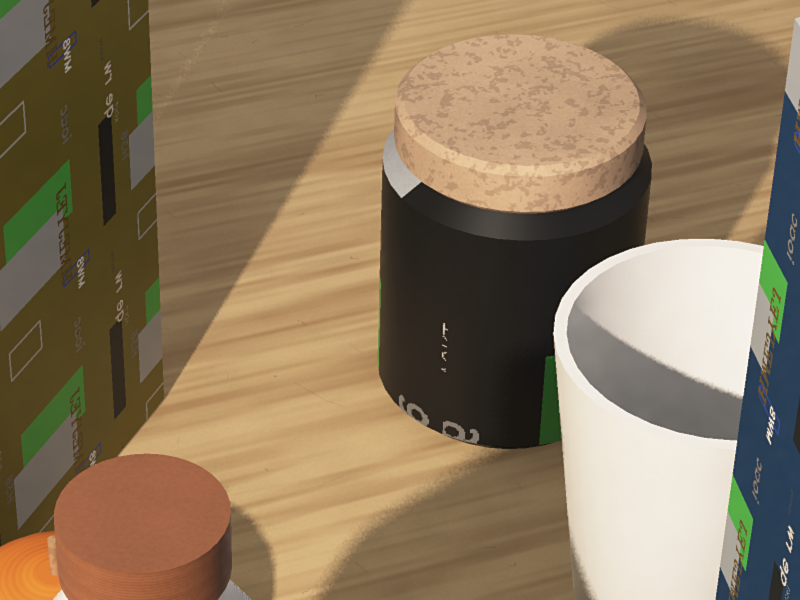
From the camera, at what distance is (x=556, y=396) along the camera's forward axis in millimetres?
711

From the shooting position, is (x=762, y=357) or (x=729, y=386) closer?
(x=762, y=357)

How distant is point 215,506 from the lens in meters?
0.45

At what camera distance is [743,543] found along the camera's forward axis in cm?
57.8

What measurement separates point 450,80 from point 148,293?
100mm

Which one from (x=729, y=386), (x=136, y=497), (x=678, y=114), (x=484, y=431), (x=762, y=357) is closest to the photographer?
(x=136, y=497)

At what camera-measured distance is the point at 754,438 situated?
56.2cm

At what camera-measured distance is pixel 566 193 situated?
0.67m

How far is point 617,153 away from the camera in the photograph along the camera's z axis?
67.6 cm

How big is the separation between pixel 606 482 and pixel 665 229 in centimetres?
21.5

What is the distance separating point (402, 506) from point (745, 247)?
0.416ft

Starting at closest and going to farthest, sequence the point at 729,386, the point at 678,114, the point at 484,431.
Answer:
1. the point at 729,386
2. the point at 484,431
3. the point at 678,114

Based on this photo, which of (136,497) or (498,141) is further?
(498,141)

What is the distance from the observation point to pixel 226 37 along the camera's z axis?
891 millimetres

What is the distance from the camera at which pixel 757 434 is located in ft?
1.84

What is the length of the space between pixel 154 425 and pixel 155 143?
138 mm

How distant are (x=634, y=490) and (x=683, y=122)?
0.28 meters

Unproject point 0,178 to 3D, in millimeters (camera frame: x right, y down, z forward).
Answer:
(-93, -28, 612)

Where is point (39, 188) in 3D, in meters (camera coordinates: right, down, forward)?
(-0.087, -0.027, 0.632)

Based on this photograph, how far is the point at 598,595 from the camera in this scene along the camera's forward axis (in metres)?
0.64

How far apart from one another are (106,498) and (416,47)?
45.9 cm

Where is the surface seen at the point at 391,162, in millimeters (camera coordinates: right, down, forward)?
(-2, -37, 699)

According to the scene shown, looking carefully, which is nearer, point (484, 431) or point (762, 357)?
point (762, 357)
